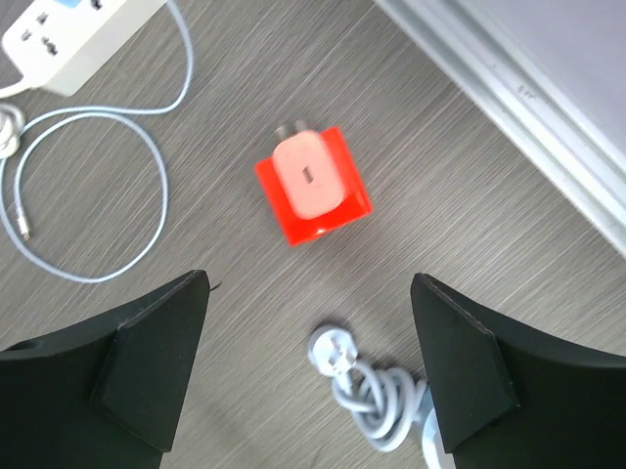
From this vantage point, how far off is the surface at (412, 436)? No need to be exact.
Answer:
From the lens, the surface at (412, 436) is about 31cm away.
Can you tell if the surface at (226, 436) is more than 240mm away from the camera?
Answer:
yep
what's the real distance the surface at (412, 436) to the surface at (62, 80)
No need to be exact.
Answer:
The distance separating the surface at (412, 436) and the surface at (62, 80) is roughly 40cm.
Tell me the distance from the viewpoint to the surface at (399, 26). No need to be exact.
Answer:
The depth of the surface at (399, 26) is 28cm.
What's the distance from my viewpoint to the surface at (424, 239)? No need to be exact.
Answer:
Along the camera's viewing axis, the surface at (424, 239) is 29cm out.
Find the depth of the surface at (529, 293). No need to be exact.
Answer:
The depth of the surface at (529, 293) is 29cm.
